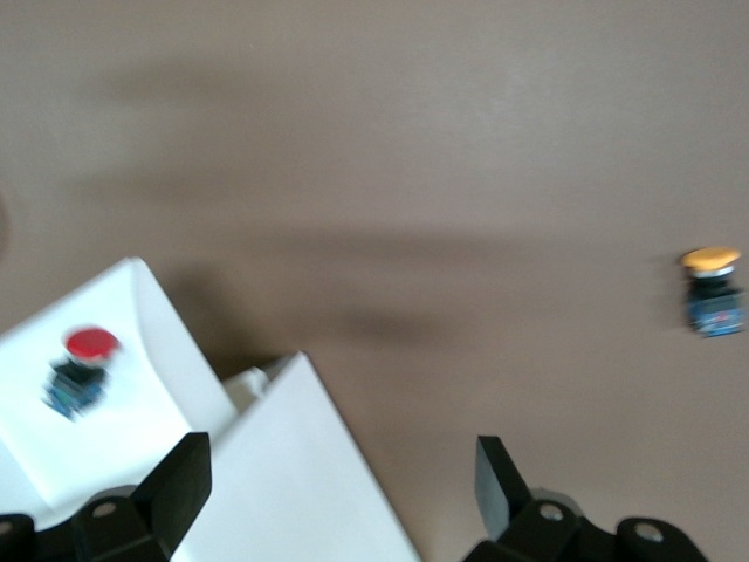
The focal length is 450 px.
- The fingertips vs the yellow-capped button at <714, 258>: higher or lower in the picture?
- The fingertips are lower in the picture.
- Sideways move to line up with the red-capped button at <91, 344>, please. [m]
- Roughly 0.234 m left.
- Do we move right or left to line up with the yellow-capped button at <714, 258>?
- Right for the yellow-capped button at <714, 258>.
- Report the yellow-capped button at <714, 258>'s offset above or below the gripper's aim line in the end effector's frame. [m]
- Shift 0.053 m up to line up.
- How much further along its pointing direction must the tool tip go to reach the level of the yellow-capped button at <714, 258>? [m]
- About 0.252 m along the axis.
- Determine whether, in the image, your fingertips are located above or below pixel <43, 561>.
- The fingertips appear above pixel <43, 561> in the image.
